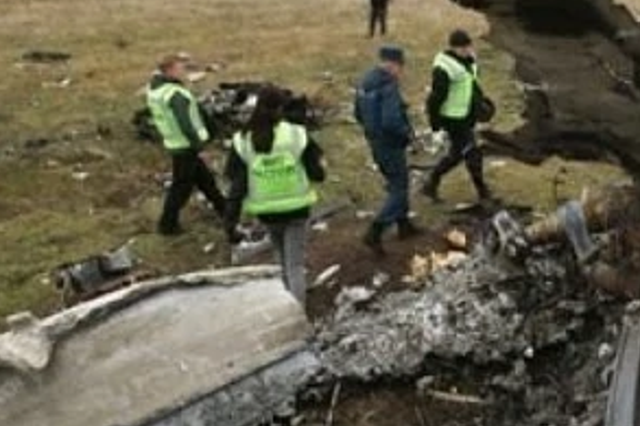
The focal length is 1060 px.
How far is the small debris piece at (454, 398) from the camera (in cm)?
536.3
